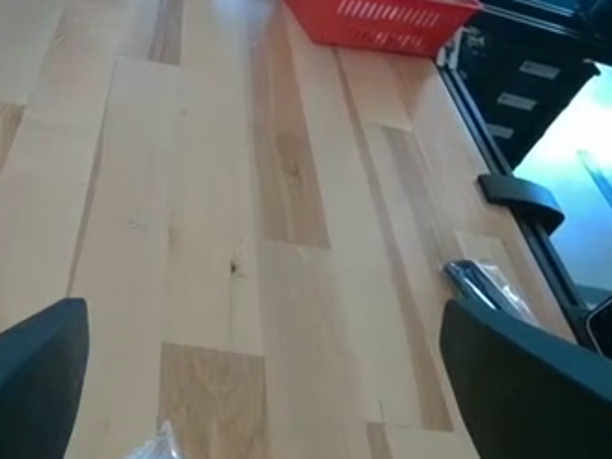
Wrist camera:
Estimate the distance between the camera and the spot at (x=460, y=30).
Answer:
0.56 metres
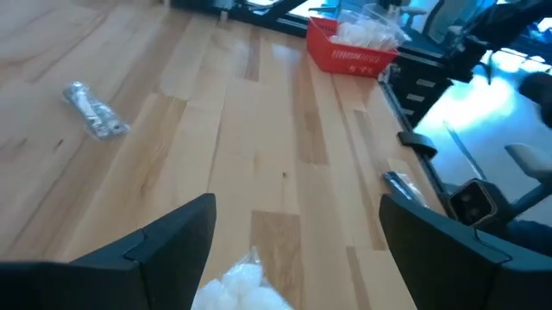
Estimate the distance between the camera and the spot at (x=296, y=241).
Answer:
0.25 metres
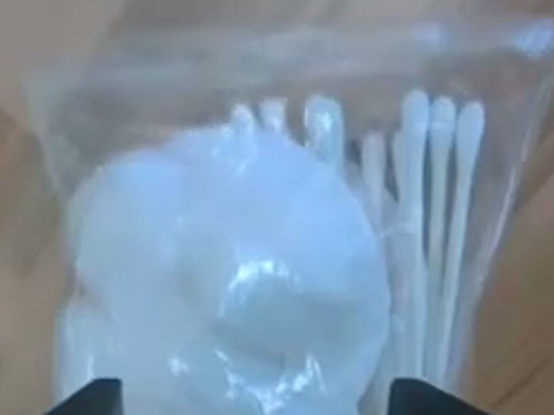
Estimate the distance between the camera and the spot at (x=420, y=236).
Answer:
0.14 metres
